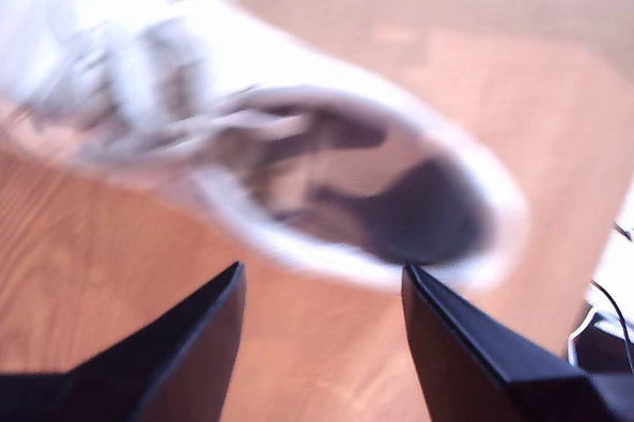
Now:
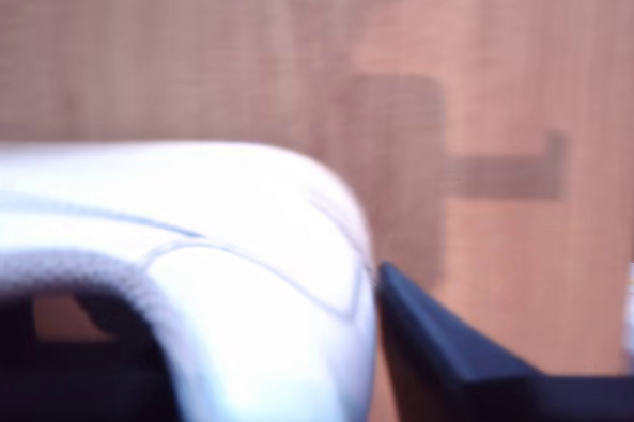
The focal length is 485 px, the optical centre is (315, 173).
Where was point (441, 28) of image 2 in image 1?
[550, 130]
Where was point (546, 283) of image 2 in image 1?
[552, 286]
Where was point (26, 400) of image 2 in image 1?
on the gripper
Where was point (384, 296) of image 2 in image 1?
on the gripper
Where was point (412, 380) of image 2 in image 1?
on the gripper
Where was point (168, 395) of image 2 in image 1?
on the gripper
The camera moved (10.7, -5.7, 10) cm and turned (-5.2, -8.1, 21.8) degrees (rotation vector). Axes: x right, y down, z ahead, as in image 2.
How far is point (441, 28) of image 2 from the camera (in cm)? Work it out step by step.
Same point in image 1: (550, 130)
Lens distortion: small
Without the rotation = (550, 130) rotated by (5.2, 8.1, -21.8) degrees = (600, -27)
Parallax in x = 600 − 441 = 159 px
Pixels from centre = 600 − 315 = 285 px
Depth = (focal length × move right − pixels from centre × move ahead) / parallax = (485 × 10.7 − 285 × 10) / 159 = (5189.5 − 2850) / 159 = 2339.5 / 159 = 14.7 cm
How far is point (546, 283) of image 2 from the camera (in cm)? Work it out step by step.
Same point in image 1: (552, 286)
Lens distortion: small
Without the rotation = (552, 286) rotated by (5.2, 8.1, -21.8) degrees = (659, 133)
Parallax in y = 133 − 283 = -150 px
Pixels from centre = 133 − 173 = -40 px
Depth = (focal length × move down − pixels from centre × move ahead) / parallax = (485 × (-5.7) − (-40) × 10) / (-150) = (-2764.5 − (-400)) / (-150) = -2364.5 / (-150) = 15.8 cm
